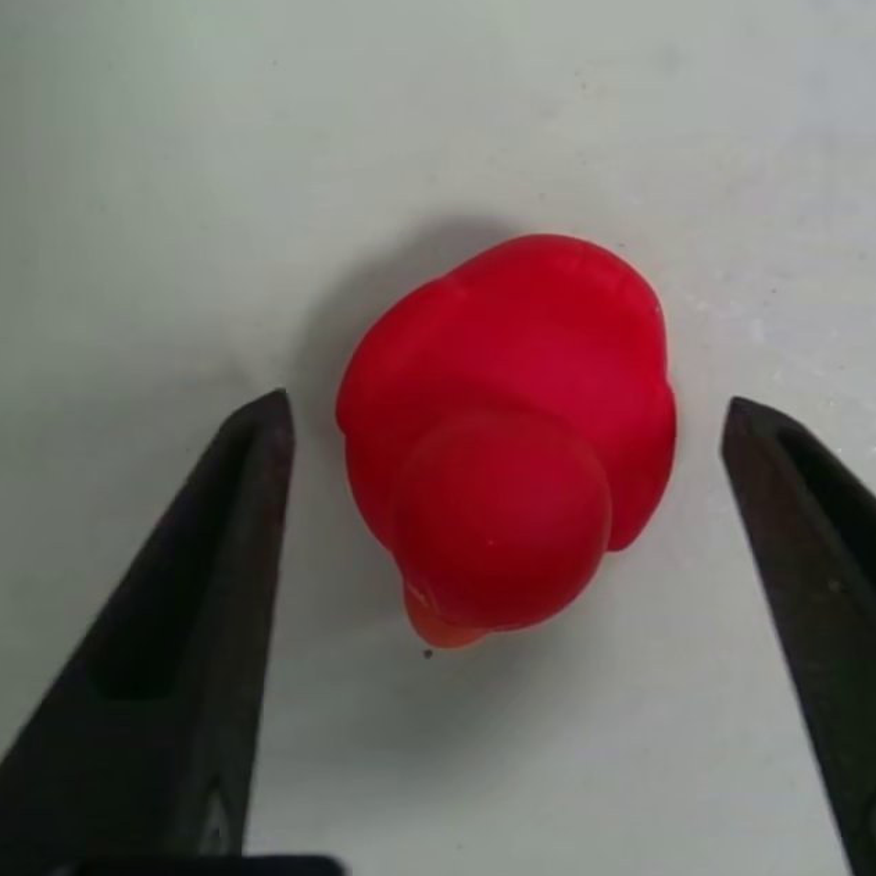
I'm wondering whether the red duck is less wide than 1.8cm. No
i need the depth for the red duck
Answer in a sentence. In camera coordinates, the red duck has a depth of 10.2cm.
